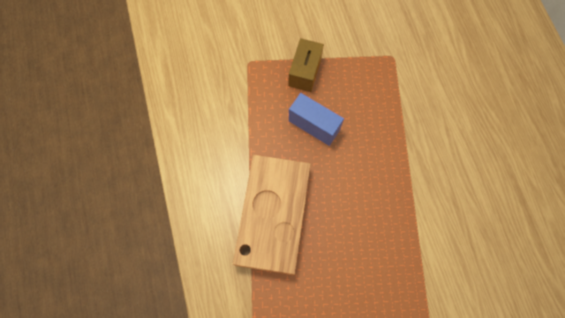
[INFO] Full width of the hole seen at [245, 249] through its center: 0.019 m
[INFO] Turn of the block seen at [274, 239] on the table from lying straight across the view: 81°
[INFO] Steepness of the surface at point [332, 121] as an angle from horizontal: 0°
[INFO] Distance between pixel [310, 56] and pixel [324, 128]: 0.145 m
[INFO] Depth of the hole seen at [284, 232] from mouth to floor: 0.005 m
